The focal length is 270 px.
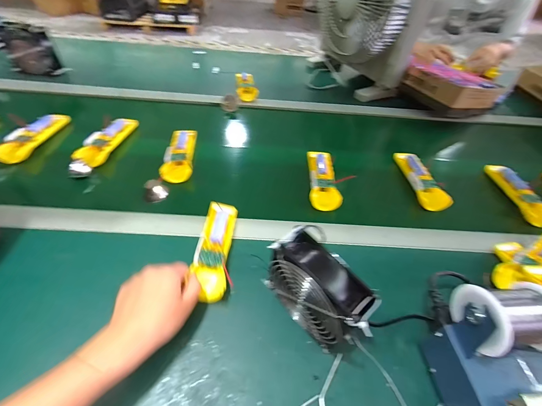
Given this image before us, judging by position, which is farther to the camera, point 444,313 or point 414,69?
point 414,69

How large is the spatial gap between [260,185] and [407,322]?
750 millimetres

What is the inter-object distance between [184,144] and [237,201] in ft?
1.615

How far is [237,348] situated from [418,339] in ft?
0.778

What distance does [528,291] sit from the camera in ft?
0.926

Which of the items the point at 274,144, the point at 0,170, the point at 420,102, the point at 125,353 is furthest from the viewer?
the point at 274,144

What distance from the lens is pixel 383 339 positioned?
36.2 cm

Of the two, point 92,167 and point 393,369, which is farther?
point 92,167

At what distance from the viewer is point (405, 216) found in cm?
58.2

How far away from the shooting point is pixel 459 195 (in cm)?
66.2

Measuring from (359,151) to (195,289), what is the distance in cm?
79.0

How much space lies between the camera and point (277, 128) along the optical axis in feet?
3.298

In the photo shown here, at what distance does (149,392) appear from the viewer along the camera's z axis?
1.014ft

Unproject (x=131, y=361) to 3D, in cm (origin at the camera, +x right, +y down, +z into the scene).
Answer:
(-13.8, 15.8, 26.9)

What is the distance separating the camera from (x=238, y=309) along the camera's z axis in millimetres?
378

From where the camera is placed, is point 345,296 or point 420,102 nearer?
point 345,296

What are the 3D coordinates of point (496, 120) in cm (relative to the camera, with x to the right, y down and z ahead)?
(61.4, -22.4, 73.9)

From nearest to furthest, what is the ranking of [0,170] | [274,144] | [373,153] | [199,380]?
1. [199,380]
2. [0,170]
3. [373,153]
4. [274,144]

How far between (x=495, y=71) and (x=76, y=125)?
1417mm

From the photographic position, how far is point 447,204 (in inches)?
19.94

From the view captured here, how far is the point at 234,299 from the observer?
38.6cm

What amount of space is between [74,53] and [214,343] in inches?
41.43

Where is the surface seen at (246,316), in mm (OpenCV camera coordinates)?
(-34, 156, 374)
